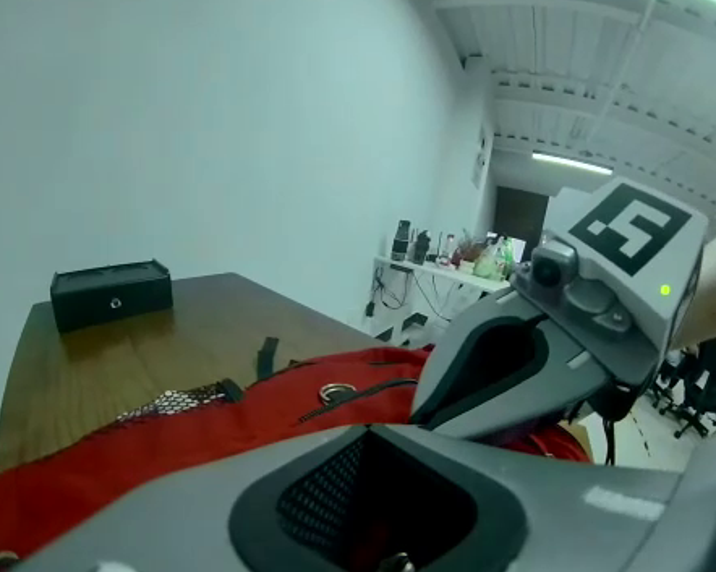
Distance of the surface at (324, 276) relative to the surface at (243, 115)? No need to be exact. Tell me briefly.

approx 30 inches

From where this photo was taken, how far away is the surface at (561, 276)? No need to be exact. Answer in a sentence.

It's roughly 4 inches from the lens.

distance from camera to the surface at (324, 276)? No need to be exact. Tell me briefly.

47 inches.

Check whether the distance from the camera to the surface at (400, 88) is below 80 inches.

Yes

nearer the camera? the surface at (243, 115) or the surface at (431, 232)
Tell me briefly.

The surface at (243, 115), by the look of it.

In terms of distance from the camera, by what margin does the surface at (289, 198) exceed the surface at (169, 315)? No need to be exact. Answer in a sentence.

I'd say 18 inches.

Report the point-to-point distance between the surface at (289, 198) and the surface at (431, 232). No need to be exact. Tell me briefly.

Best guess: 66 inches.

